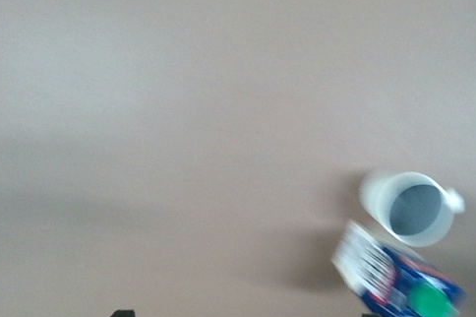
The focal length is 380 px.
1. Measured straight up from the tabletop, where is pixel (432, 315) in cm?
22.3
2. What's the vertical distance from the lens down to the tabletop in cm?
53.9
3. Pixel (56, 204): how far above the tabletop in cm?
0.0
